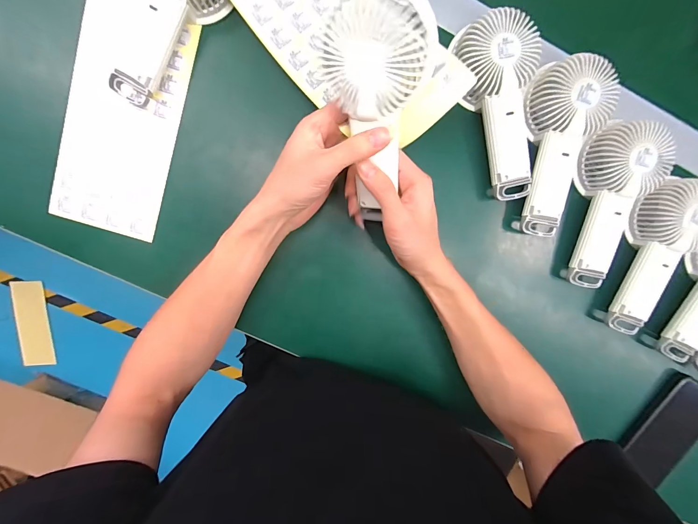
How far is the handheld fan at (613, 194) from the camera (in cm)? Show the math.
Edges: (660, 123), (564, 277)
Physical size ≈ 19.4 cm
Apparent size = √((660 - 564)² + (277 - 123)²) = 181 px
Focal length ≈ 310 px
Depth = focal length · physical size / apparent size = 310 · 19.4 / 181 = 33.2 cm
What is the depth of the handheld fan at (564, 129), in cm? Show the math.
Edges: (601, 56), (518, 228)
Physical size ≈ 19.9 cm
Apparent size = √((601 - 518)² + (228 - 56)²) = 191 px
Depth = focal length · physical size / apparent size = 310 · 19.9 / 191 = 32.3 cm
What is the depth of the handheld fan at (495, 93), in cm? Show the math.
Edges: (488, 10), (526, 196)
Physical size ≈ 19.3 cm
Apparent size = √((526 - 488)² + (196 - 10)²) = 190 px
Depth = focal length · physical size / apparent size = 310 · 19.3 / 190 = 31.5 cm
